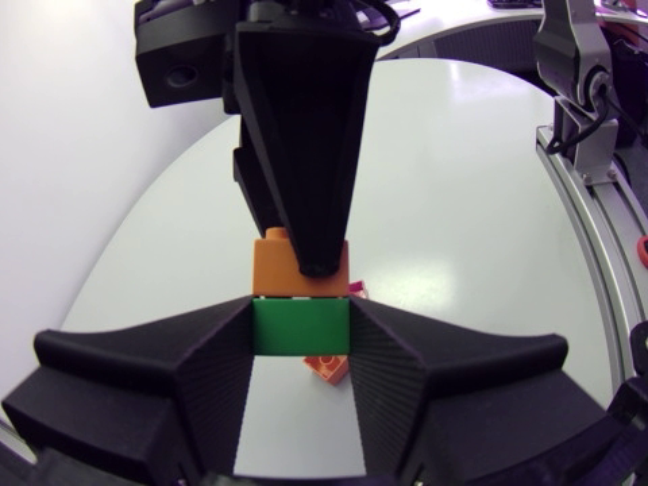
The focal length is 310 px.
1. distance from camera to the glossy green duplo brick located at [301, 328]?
9.8 cm
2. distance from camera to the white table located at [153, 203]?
64.3 cm
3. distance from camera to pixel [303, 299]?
10.2 cm
